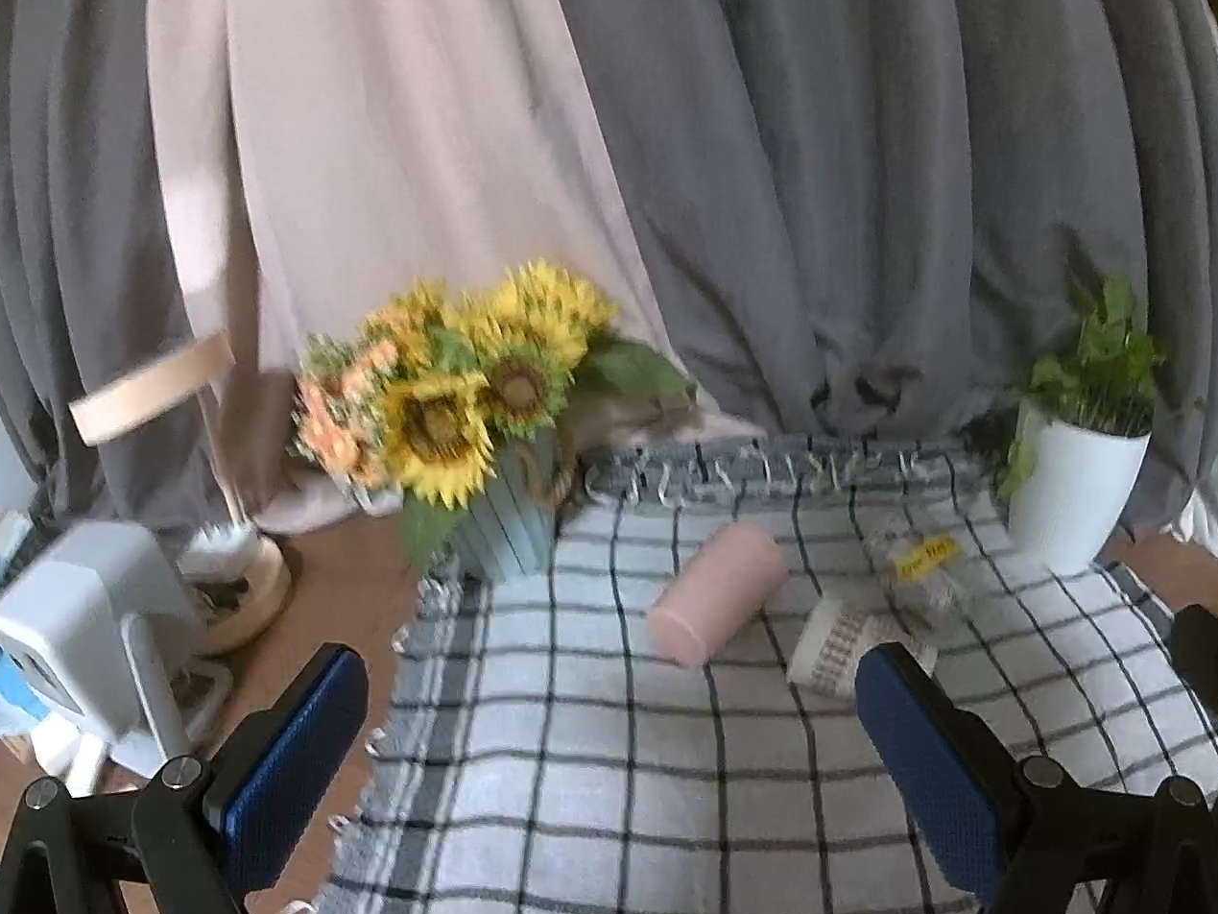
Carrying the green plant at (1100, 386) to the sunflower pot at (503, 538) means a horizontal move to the left in the frame.
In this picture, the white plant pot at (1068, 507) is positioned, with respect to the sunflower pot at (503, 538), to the right.
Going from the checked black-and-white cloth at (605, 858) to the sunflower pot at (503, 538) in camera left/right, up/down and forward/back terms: 9.4 cm left, 17.9 cm up and 22.2 cm forward.
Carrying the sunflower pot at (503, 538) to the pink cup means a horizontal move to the right in the frame.
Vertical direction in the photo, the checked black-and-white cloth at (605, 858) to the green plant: up.
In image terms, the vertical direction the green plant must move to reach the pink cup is down.
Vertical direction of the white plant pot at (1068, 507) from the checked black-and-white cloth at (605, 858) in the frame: up
